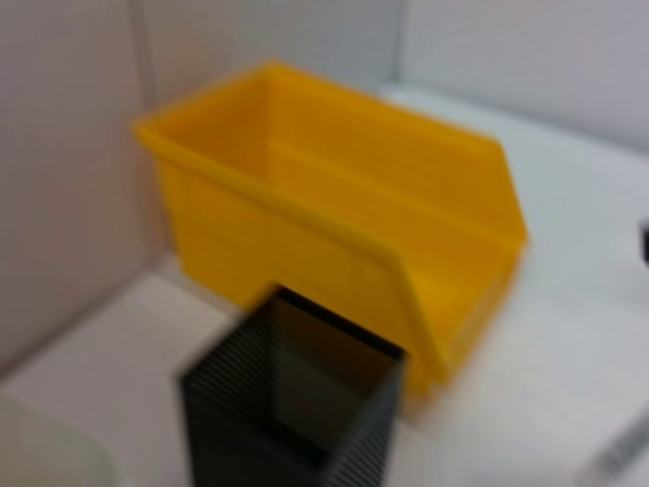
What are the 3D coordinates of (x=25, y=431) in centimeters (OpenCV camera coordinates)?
(-13.5, 8.6, 28.9)

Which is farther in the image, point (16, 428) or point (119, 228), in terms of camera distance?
point (119, 228)

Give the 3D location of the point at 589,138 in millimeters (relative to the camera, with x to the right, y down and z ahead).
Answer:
(287, -114, 659)

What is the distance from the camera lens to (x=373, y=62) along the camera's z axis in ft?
2.215

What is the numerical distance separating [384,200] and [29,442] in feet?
0.908

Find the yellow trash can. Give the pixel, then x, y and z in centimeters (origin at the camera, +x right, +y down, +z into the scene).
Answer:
[335, 203], at (1.4, -3.4, 48.3)

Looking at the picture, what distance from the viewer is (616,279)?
47.9 centimetres

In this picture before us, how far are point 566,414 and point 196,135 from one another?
29.4cm

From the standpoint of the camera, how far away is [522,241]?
0.410 m

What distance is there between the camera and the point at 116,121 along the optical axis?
15.11 inches

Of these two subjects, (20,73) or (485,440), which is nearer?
(20,73)

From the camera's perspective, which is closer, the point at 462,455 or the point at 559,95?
the point at 462,455

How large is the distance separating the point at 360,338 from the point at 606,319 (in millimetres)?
253

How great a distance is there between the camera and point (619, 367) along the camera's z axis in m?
0.411

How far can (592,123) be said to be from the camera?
66.3 centimetres

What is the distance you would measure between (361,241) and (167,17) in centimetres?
19.7

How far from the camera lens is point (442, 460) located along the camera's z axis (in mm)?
351

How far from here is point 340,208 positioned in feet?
1.584

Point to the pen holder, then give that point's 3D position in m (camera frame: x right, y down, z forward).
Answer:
(294,406), at (-0.012, 0.085, 0.328)
